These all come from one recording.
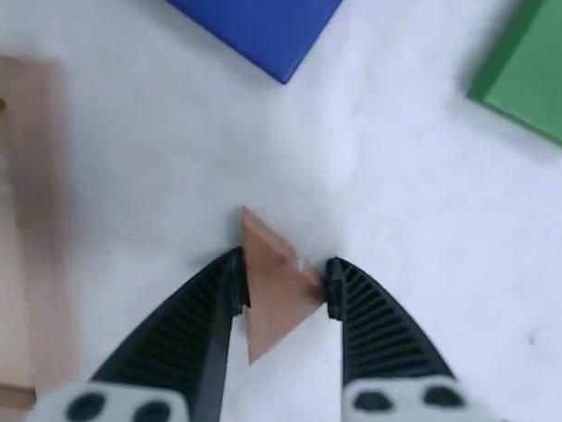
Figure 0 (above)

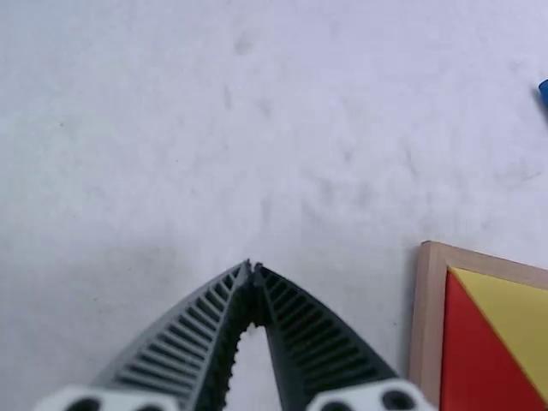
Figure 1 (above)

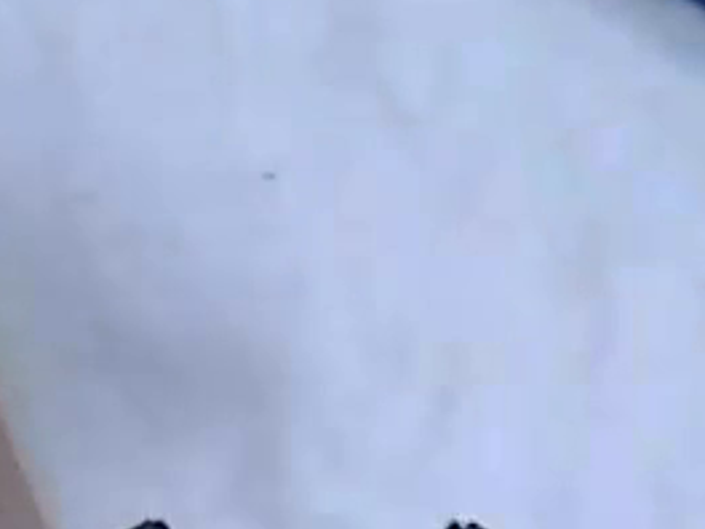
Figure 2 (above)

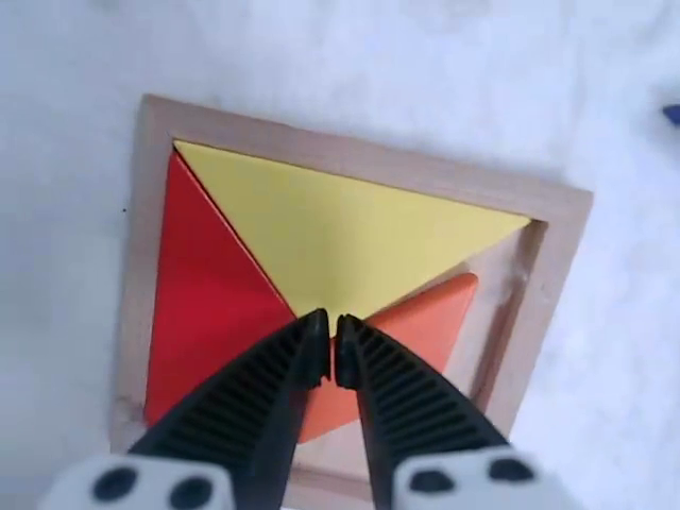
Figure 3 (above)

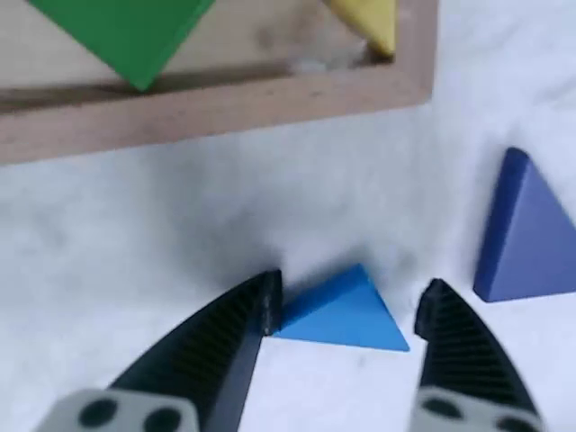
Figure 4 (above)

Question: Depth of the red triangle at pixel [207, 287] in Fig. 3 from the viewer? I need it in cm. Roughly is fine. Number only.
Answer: 15

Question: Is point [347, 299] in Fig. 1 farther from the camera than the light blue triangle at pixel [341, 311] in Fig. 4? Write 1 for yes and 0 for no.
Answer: 1

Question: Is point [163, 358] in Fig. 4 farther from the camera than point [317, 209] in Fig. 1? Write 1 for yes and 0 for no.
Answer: 0

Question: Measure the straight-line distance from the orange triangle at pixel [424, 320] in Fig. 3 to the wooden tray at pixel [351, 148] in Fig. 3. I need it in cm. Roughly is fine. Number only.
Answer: 5

